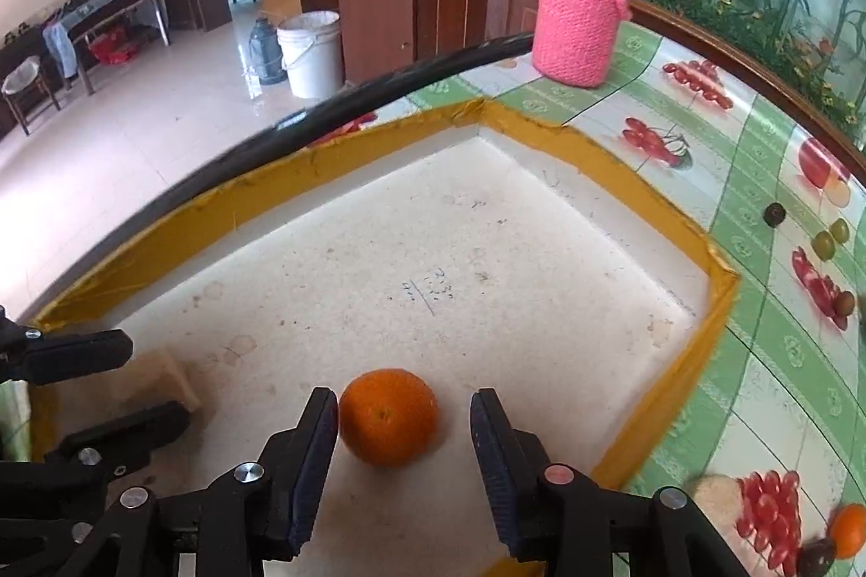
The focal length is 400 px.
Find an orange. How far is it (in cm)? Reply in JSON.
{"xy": [387, 408], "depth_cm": 12.2}
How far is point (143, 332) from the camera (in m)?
0.168
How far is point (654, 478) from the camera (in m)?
0.130
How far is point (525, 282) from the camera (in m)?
0.183
